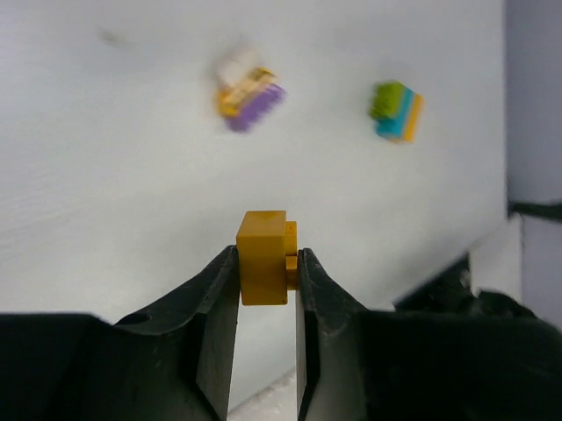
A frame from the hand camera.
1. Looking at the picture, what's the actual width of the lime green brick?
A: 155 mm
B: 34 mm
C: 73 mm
B
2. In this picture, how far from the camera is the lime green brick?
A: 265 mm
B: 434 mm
B
